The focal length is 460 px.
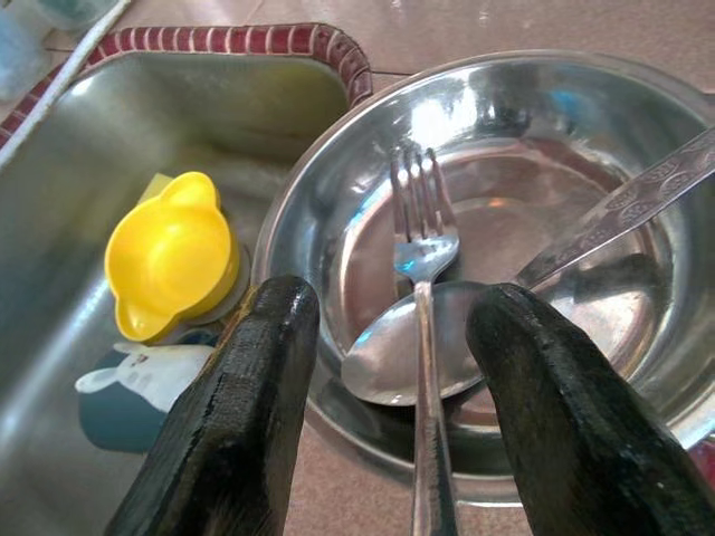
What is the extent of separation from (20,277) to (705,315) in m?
0.479

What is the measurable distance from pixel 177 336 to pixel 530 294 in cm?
32.7

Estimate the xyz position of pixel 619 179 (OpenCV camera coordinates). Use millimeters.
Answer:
(84, -28, 144)

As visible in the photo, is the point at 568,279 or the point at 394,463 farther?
the point at 568,279

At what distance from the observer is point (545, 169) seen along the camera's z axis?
16.3cm

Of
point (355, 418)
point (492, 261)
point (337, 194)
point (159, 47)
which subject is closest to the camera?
point (355, 418)

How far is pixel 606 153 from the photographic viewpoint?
148 mm

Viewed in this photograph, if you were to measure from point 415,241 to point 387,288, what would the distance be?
2.0 cm

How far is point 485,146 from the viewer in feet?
0.573

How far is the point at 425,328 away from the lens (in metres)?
0.138

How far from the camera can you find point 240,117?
378 mm

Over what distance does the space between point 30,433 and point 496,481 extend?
0.461 meters

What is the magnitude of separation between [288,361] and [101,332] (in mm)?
443

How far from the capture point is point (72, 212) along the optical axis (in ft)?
1.365

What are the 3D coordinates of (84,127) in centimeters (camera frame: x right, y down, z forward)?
(-24.7, -12.3, 40.3)

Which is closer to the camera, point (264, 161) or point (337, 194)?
point (337, 194)

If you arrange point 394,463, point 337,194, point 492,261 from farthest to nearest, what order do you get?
point 337,194
point 492,261
point 394,463

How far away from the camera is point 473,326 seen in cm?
10.8

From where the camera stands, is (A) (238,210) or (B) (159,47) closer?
(B) (159,47)

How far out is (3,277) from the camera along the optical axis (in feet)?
1.267

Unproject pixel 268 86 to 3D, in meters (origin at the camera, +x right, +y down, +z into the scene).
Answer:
(-0.065, -0.128, 0.322)

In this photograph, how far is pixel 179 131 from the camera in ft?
1.446

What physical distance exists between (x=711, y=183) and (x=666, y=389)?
0.192 feet
